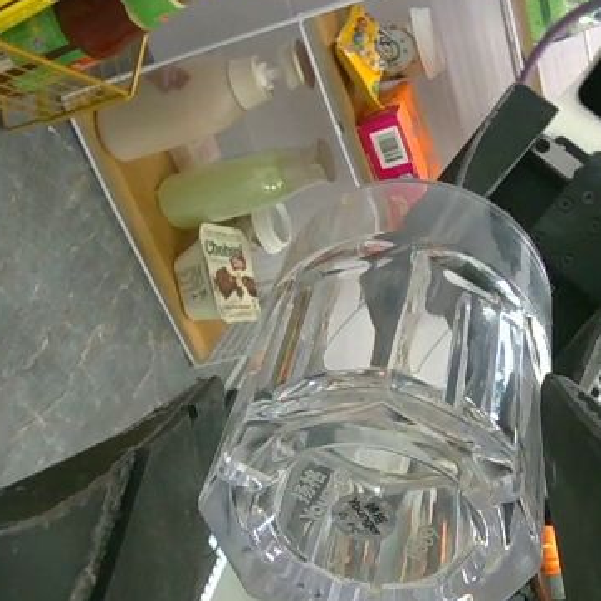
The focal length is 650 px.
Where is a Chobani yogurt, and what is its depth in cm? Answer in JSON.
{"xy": [216, 271], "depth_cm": 68.5}
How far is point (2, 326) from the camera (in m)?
0.48
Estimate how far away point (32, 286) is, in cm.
51.3
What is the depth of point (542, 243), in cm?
25.5
